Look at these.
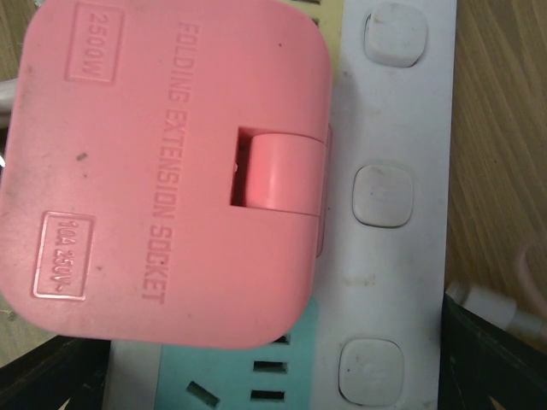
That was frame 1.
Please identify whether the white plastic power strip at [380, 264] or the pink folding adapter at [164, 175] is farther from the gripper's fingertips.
pink folding adapter
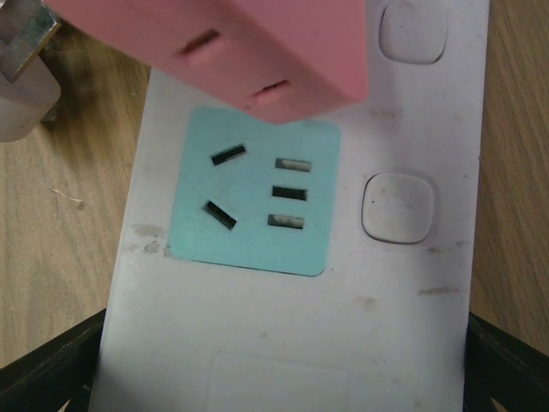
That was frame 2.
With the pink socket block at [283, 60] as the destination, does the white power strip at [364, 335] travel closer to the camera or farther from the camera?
closer
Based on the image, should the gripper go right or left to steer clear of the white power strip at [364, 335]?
left
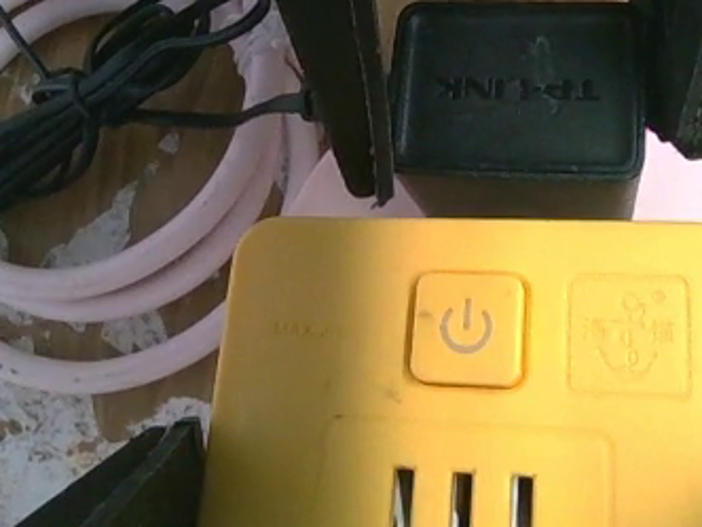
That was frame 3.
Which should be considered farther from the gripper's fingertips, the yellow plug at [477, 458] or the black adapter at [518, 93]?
black adapter
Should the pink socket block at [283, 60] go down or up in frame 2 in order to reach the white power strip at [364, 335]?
down
